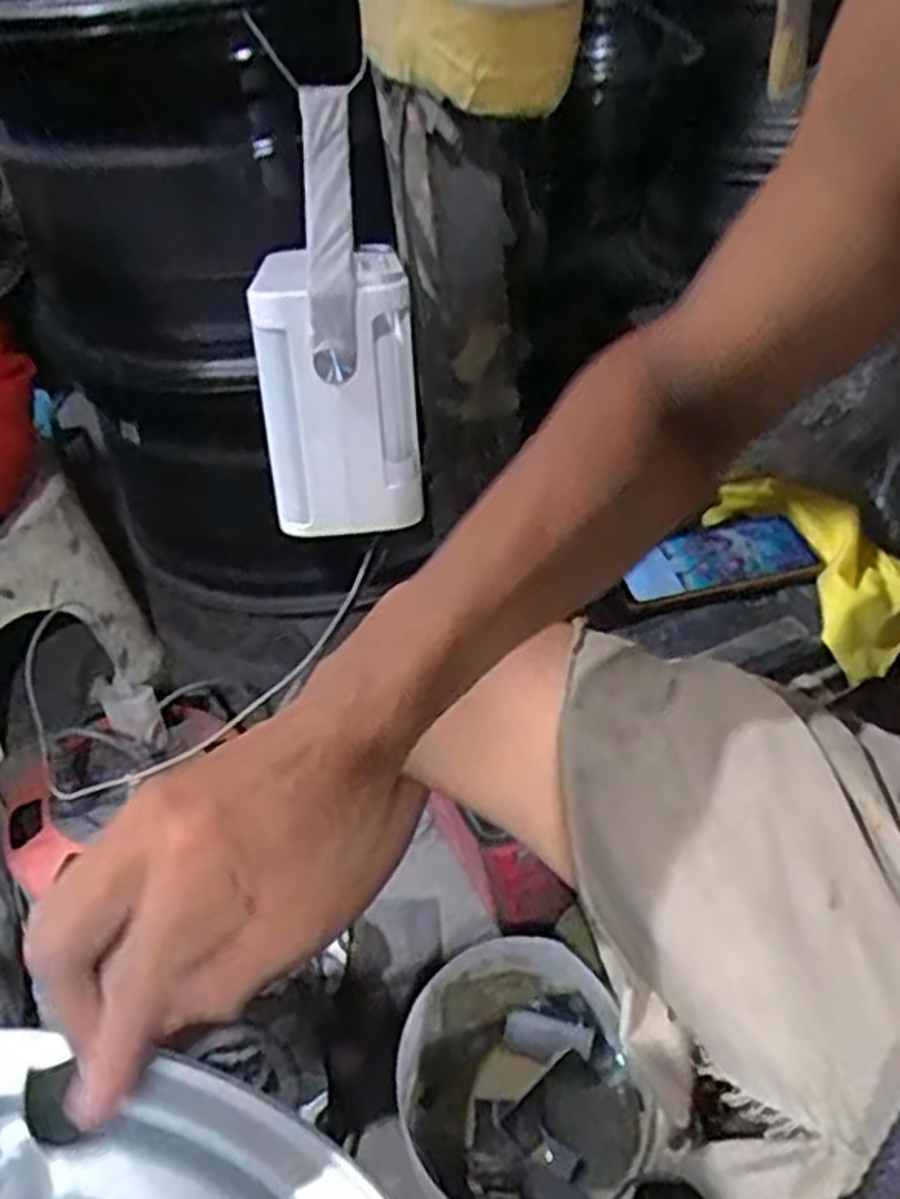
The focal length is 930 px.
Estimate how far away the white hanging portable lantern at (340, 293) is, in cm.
59.4
